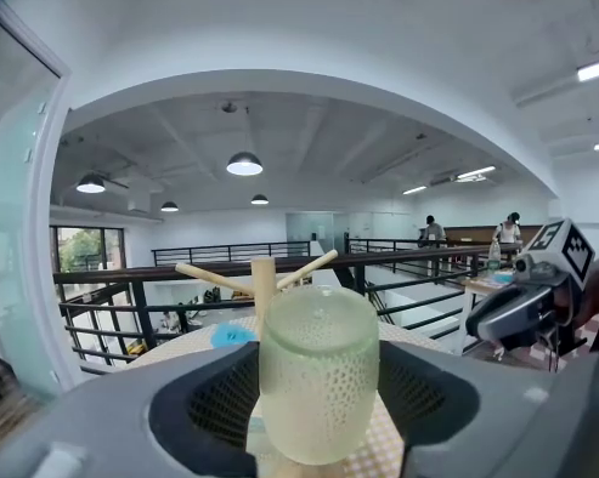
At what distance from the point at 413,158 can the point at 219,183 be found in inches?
238.87

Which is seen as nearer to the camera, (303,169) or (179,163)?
(179,163)

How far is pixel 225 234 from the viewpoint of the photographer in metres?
6.38

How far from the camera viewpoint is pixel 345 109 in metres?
3.16

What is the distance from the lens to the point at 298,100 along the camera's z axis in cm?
293.6

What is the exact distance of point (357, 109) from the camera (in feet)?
10.24

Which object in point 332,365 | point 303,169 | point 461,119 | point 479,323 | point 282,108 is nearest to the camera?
point 332,365

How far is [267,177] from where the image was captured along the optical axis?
623.9cm

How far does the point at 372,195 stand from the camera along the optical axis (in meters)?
6.77

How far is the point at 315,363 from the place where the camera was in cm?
7.4

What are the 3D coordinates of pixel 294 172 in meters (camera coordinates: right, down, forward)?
(-0.198, -2.368, 6.436)

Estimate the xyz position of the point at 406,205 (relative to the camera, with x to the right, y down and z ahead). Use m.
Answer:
(4.317, -1.434, 6.709)

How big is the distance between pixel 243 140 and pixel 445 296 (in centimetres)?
479.0

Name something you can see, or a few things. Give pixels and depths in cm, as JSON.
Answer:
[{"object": "tree", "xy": [263, 276], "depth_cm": 15.5}, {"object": "cup", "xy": [317, 358], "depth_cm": 7.4}]

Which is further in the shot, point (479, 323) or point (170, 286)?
point (170, 286)

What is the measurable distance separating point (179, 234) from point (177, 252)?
0.66 meters

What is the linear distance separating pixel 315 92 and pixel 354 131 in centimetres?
330.6

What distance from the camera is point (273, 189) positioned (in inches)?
250.16
